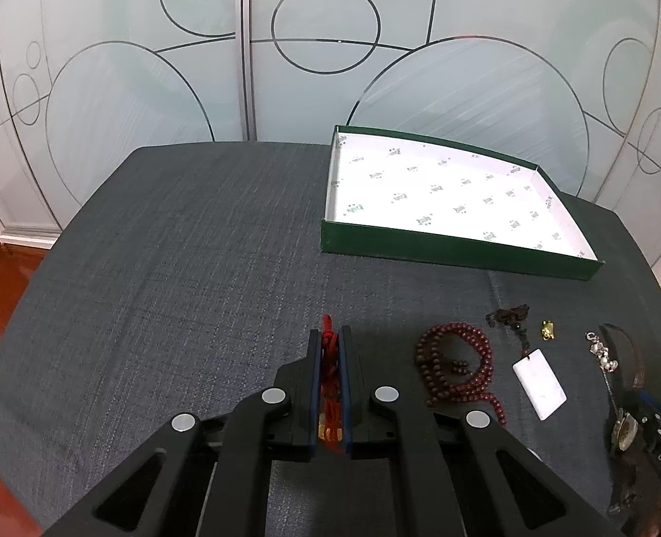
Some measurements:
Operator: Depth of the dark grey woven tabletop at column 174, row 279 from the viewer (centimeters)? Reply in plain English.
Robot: The distance from the camera to the dark grey woven tabletop at column 174, row 279 is 22.6 centimeters.
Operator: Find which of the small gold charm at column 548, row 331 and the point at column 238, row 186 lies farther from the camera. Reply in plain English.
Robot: Measured from the camera, the farther of the small gold charm at column 548, row 331 and the point at column 238, row 186 is the point at column 238, row 186.
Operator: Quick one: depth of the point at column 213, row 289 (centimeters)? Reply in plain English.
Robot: The picture puts the point at column 213, row 289 at a depth of 22.4 centimeters.
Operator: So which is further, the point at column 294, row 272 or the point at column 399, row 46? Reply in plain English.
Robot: Between the point at column 294, row 272 and the point at column 399, row 46, the greater distance from the camera belongs to the point at column 399, row 46.
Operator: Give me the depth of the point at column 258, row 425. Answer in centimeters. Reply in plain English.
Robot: In this image, the depth of the point at column 258, row 425 is roughly 6.4 centimeters.
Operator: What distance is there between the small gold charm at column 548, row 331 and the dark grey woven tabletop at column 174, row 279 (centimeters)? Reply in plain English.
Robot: The small gold charm at column 548, row 331 and the dark grey woven tabletop at column 174, row 279 sit about 33.4 centimeters from each other.
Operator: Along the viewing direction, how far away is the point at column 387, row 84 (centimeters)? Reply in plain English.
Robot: The camera's distance to the point at column 387, row 84 comes out to 36.3 centimeters.
